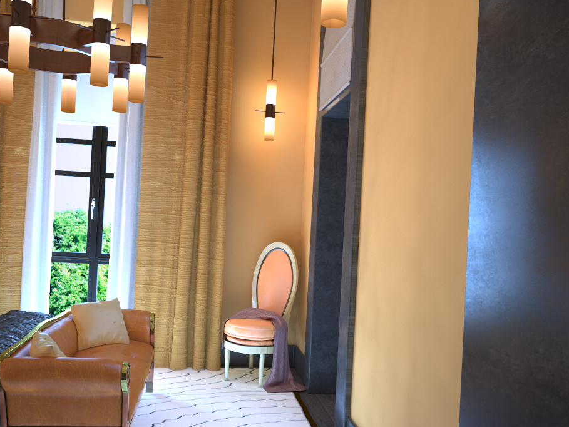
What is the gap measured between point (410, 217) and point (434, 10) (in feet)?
2.89

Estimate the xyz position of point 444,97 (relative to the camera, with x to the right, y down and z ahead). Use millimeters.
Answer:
(627, -457, 2203)

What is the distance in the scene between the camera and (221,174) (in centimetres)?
484

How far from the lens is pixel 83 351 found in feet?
12.0

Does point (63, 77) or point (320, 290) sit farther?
point (320, 290)

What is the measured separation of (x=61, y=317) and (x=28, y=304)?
44.1 inches

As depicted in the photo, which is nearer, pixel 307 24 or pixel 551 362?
pixel 551 362

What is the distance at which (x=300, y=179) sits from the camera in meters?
5.14

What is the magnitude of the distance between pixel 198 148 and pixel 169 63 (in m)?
0.78

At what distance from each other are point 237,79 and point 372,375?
3.13m

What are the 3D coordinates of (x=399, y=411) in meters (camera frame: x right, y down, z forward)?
(0.51, 0.89, 2.49)

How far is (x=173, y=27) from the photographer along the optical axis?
4835 mm

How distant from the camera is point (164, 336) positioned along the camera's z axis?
480cm

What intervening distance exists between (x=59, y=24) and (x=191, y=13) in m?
2.27

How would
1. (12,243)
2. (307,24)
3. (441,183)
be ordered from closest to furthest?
(441,183), (12,243), (307,24)

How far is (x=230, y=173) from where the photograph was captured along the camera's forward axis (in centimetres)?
504

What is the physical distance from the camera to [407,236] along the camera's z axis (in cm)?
251

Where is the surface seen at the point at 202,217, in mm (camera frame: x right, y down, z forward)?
(-710, 35, 4787)

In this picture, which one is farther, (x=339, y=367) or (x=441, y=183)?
(x=339, y=367)

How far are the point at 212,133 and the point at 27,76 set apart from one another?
1.62 meters

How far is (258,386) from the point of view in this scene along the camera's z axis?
14.4 feet

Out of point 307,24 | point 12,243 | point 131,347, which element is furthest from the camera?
point 307,24

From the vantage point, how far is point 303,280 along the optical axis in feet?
16.2
